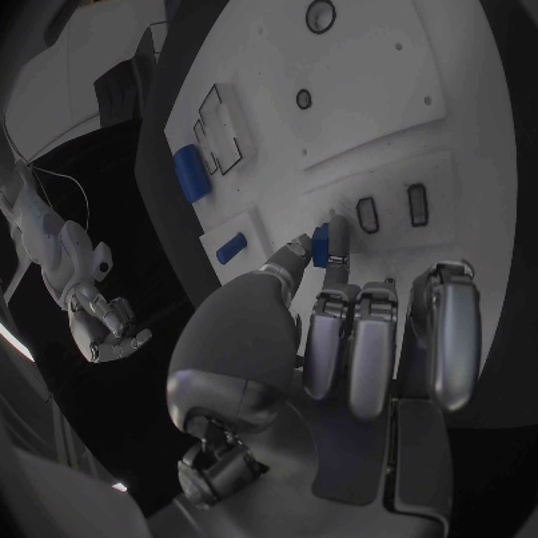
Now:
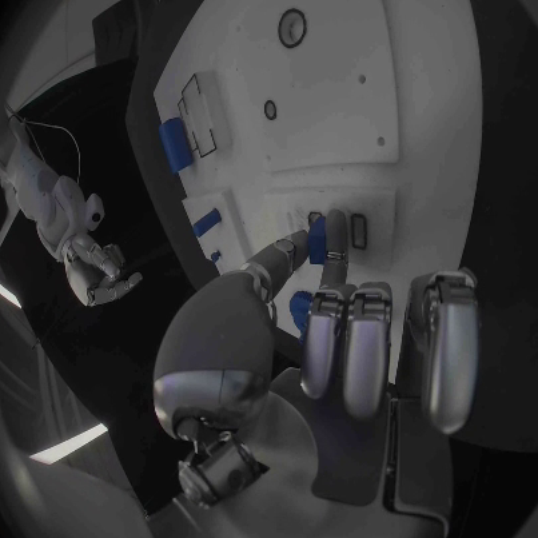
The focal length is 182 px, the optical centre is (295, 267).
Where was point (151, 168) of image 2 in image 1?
[163, 215]
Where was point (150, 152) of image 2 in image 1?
[161, 198]
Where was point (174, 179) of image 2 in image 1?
[189, 216]
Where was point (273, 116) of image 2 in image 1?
[307, 105]
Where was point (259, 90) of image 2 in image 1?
[288, 84]
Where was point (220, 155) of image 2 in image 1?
[243, 171]
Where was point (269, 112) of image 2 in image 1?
[302, 102]
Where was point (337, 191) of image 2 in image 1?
[388, 166]
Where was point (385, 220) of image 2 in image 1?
[443, 184]
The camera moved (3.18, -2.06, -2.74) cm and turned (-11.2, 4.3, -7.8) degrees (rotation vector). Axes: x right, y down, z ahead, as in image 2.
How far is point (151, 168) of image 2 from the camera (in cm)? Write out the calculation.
Same point in image 1: (163, 215)
Lens distortion: too large to triangulate
Depth by eye ≈ 37.7 cm
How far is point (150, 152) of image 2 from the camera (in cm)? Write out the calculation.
Same point in image 1: (161, 198)
Lens distortion: too large to triangulate
Depth by eye ≈ 33.5 cm
